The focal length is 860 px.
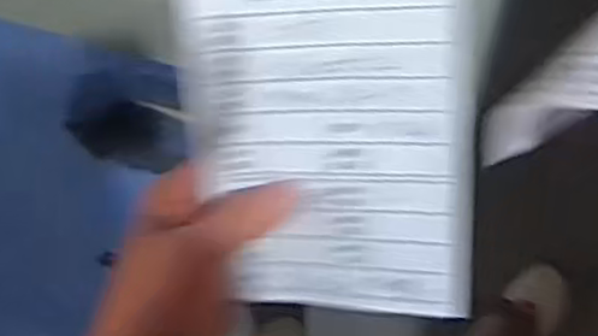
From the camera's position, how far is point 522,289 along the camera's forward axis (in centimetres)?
130.4

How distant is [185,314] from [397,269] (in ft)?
0.299

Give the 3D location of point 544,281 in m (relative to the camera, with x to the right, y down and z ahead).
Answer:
(0.366, 0.169, 1.281)

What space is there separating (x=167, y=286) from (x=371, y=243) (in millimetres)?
87

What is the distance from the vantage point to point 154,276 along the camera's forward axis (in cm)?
35.9

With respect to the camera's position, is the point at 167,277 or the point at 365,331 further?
the point at 365,331

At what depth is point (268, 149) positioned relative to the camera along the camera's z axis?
356 mm

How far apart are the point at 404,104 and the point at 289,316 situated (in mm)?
1009

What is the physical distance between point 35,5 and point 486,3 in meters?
0.759

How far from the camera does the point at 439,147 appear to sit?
0.333m

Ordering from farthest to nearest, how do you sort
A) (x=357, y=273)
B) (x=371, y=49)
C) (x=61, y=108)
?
(x=61, y=108)
(x=357, y=273)
(x=371, y=49)

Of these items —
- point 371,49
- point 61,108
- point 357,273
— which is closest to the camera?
point 371,49

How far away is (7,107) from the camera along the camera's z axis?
123.1 cm

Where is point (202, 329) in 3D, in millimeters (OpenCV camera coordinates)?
(-41, 69, 365)

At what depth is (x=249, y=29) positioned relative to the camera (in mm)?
340

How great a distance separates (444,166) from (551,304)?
3.307ft

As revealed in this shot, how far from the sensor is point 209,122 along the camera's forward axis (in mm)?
354

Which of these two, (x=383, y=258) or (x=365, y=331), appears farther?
(x=365, y=331)

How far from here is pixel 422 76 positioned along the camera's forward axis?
32.8 cm

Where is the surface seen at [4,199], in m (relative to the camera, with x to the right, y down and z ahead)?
(-0.427, 0.045, 1.245)

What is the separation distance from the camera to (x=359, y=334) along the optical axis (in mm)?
1282

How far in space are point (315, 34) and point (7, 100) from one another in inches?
38.88

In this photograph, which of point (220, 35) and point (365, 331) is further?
point (365, 331)
